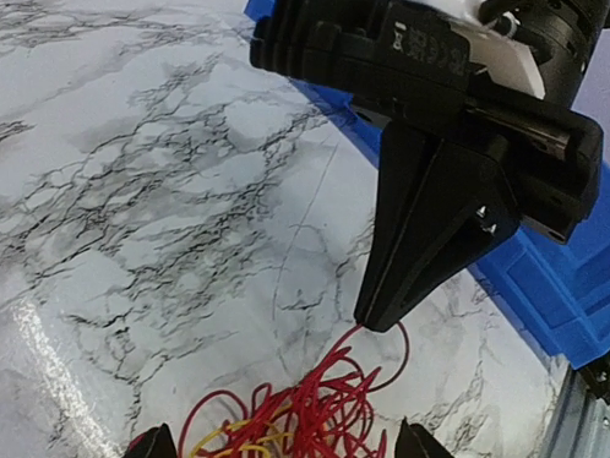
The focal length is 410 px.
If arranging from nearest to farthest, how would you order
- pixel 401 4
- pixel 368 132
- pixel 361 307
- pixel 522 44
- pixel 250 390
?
pixel 401 4 → pixel 522 44 → pixel 361 307 → pixel 250 390 → pixel 368 132

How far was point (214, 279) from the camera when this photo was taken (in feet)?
0.71

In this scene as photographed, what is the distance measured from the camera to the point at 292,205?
278mm

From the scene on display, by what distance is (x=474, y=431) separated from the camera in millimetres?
230

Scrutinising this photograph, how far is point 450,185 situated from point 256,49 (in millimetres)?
80

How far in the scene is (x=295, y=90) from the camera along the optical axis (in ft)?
1.23

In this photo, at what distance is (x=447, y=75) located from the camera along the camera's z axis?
0.09 metres

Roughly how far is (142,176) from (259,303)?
0.339ft

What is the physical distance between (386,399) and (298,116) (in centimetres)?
23.8

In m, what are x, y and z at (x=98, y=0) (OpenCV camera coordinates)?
(-0.204, -0.231, 0.337)

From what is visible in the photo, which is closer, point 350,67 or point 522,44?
point 350,67

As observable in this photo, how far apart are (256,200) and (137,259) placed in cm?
9.1

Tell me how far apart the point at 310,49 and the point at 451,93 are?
4.0 centimetres

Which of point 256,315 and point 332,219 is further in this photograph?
point 332,219

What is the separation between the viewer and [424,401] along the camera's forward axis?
229 mm

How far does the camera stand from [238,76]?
1.141 ft

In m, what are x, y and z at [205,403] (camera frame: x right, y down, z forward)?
(-0.045, 0.080, 0.174)

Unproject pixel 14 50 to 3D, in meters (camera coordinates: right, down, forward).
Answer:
(-0.225, -0.141, 0.247)

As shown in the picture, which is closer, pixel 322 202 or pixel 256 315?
pixel 256 315

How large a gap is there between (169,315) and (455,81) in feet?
0.54

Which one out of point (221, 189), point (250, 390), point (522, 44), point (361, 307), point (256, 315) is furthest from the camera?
point (221, 189)

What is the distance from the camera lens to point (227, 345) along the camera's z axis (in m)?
0.20

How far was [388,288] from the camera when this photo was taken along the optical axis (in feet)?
0.50
